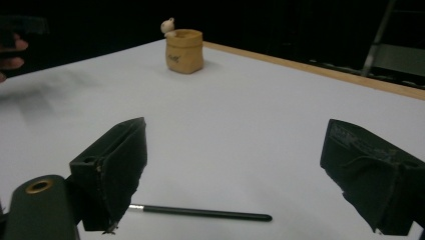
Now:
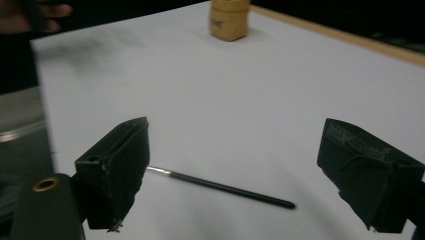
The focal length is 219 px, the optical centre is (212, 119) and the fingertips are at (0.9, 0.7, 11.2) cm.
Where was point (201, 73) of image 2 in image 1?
[164, 105]
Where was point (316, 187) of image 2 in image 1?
[295, 199]
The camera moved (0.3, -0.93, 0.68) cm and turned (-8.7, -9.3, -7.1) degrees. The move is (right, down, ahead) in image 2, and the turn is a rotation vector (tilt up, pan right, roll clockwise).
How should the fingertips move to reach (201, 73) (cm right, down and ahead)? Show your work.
Match in image 1: (164, 105)
Lens distortion: small
With the camera's turn undone = (164, 105) rotated by (8.7, 9.3, 7.1) degrees = (204, 68)
Parallax in y = 68 - 73 = -5 px, too small to triangulate
Estimated depth ≈ 35.1 cm
Right of the camera ≈ -1.6 cm
Down from the camera ≈ -7.5 cm
Offset = (right, down, depth) - fingertips = (-1.6, -7.5, 35.1) - (0.9, 0.7, 11.2) = (-2.5, -8.2, 23.9) cm
If I closed now, would that point be between the fingertips? no
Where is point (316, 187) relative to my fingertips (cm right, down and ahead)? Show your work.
Match in image 1: (295, 199)
Lens distortion: small
With the camera's turn undone = (295, 199) rotated by (8.7, 9.3, 7.1) degrees = (324, 179)
Parallax in x = 324 - 316 = 8 px, too small to triangulate
Estimated depth ≈ 19.4 cm
Right of the camera = (x - centre x) · depth / focal length = (316 - 212) · 19.4 / 219 = 9.2 cm
Down from the camera = (y - centre y) · depth / focal length = (187 - 119) · 19.4 / 219 = 6.0 cm
Offset = (right, down, depth) - fingertips = (9.2, 6.0, 19.4) - (0.9, 0.7, 11.2) = (8.3, 5.3, 8.2) cm
If I closed now, would that point be between the fingertips? no
